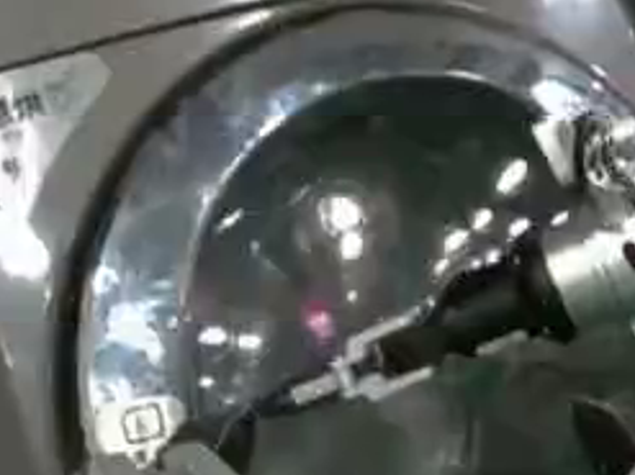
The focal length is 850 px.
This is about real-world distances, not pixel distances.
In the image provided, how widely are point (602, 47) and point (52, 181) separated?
499 millimetres

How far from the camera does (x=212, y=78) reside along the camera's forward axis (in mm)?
647

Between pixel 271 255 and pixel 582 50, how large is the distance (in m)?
0.354

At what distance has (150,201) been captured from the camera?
2.023 feet

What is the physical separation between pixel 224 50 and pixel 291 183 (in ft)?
0.374

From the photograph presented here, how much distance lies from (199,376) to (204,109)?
0.193 metres

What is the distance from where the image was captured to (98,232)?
1.962ft

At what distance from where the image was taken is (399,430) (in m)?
0.629

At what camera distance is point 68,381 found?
57.6 centimetres

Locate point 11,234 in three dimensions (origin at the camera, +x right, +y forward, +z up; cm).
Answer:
(-20.6, 59.3, 0.2)

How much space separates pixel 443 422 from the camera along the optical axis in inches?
25.20

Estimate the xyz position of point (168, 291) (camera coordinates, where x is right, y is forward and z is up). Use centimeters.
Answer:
(-10.0, 58.8, -3.7)

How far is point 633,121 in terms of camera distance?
2.327 ft

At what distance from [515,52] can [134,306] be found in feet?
1.228

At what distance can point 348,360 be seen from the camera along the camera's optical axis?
0.487 metres

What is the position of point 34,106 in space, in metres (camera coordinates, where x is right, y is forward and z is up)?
(-0.198, 0.613, 0.092)

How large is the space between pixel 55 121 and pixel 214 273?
155 mm

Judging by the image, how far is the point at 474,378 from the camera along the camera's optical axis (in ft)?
2.127
